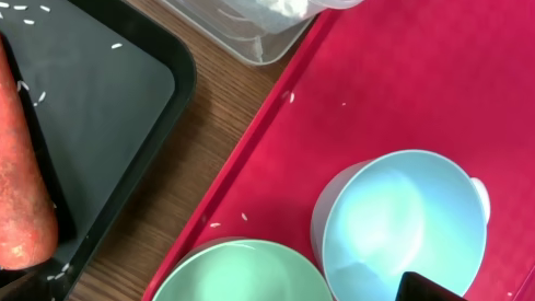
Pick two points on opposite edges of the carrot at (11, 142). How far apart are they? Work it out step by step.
Physical size: about 13.8 cm
Endpoints: (0, 38), (25, 268)
Apparent size = sqrt((25 - 0)^2 + (268 - 38)^2) = 231 px
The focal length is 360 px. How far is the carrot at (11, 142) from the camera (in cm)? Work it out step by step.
Depth = focal length * physical size / apparent size = 360 * 13.8 / 231 = 21.5 cm
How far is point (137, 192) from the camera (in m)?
0.245
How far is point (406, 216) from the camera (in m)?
0.277
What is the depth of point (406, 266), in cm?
27.3
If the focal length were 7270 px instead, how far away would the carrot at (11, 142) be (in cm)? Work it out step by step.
Depth = focal length * physical size / apparent size = 7270 * 13.8 / 231 = 434.3 cm
